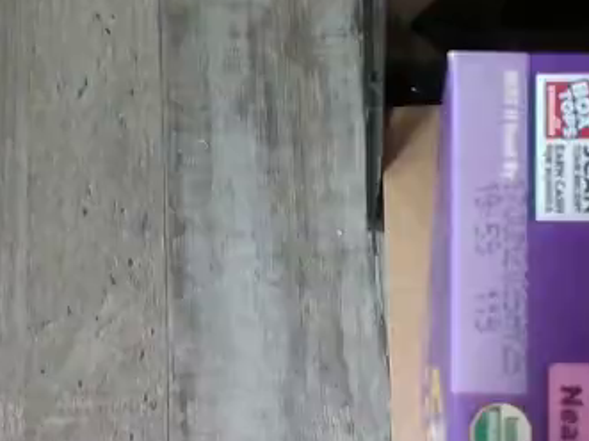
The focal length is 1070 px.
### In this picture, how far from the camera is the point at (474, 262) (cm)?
Close to 17.1 cm.

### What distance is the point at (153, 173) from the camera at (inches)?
Looks like 18.2 in.

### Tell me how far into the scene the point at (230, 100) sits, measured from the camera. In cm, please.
46.8 cm or so.

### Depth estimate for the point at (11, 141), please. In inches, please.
About 18.4 in.

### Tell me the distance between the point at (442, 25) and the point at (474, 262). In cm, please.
Around 16.9 cm, point to point.

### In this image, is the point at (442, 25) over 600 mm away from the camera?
no

